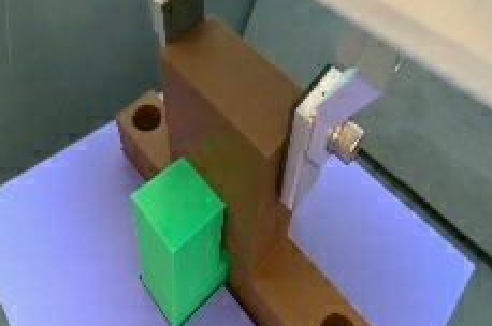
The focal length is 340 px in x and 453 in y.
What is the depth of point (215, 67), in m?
0.131
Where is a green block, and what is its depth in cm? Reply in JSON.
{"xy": [179, 217], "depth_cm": 14.6}
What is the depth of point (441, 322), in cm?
19.1
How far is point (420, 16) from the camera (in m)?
0.064
